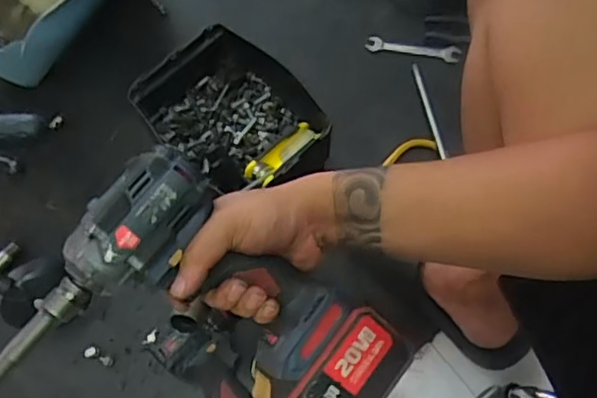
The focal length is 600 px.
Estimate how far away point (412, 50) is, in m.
0.95
